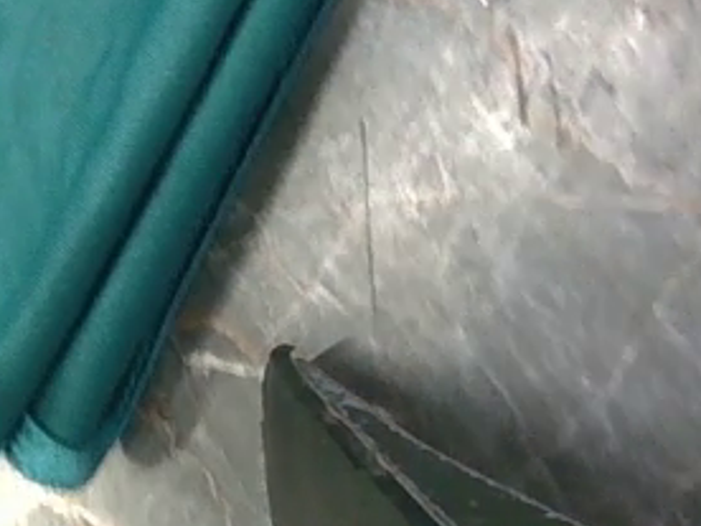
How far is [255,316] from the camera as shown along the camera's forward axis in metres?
0.158

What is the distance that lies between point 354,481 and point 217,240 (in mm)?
61

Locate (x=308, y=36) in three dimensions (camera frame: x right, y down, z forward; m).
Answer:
(-0.006, -0.030, 0.151)

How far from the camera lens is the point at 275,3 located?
145 mm

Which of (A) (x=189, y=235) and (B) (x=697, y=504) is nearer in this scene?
(B) (x=697, y=504)

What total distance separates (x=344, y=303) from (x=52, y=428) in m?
0.047

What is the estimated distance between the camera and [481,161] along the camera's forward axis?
0.469ft

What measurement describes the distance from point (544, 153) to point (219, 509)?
68 mm

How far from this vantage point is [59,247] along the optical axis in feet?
0.504

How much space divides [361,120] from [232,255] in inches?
1.07

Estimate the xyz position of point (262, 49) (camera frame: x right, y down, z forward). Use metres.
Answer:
(-0.012, -0.028, 0.146)

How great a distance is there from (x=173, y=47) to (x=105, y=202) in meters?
0.023

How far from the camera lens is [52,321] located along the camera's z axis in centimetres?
15.5

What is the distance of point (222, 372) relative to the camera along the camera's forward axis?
0.529 feet

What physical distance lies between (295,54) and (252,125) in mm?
11

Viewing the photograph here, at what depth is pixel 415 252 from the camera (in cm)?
14.7

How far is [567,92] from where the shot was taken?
0.138m

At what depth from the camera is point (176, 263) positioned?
15.5 centimetres

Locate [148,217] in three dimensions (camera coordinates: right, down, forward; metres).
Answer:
(-0.028, -0.006, 0.151)
